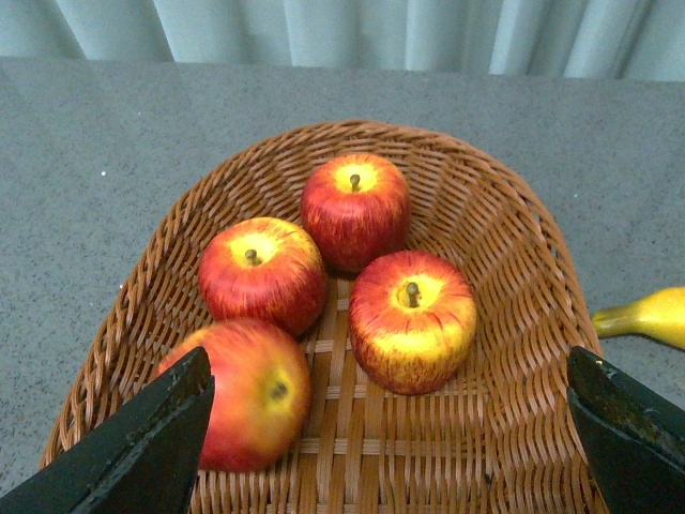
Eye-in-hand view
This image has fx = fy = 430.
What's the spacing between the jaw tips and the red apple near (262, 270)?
13.7 centimetres.
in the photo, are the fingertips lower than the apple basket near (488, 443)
No.
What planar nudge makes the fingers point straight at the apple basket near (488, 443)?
Right 6.8 centimetres, down 12.3 centimetres.
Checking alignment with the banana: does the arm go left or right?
Right.
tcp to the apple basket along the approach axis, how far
6.7 centimetres.
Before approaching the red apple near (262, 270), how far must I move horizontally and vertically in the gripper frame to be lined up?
Left 5.1 centimetres, down 4.8 centimetres.
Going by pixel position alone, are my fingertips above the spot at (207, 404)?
Yes.
